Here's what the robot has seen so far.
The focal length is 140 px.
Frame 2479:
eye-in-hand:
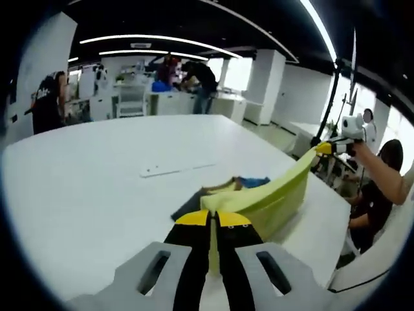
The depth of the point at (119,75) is 13 ft.
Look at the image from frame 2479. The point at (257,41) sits 10 ft from the camera.
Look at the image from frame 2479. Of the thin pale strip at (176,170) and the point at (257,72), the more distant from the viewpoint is the point at (257,72).
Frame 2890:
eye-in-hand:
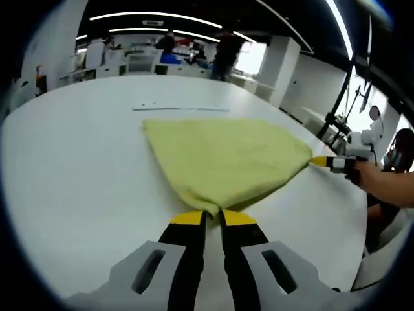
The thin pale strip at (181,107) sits 1 ft from the camera.
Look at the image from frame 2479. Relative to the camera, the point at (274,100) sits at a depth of 13 ft.
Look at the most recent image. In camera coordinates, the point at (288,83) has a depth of 11 ft.
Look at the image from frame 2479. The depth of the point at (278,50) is 10 ft.
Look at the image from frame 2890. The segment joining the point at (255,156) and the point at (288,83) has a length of 15 ft.
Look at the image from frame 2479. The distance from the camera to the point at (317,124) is 11 ft.
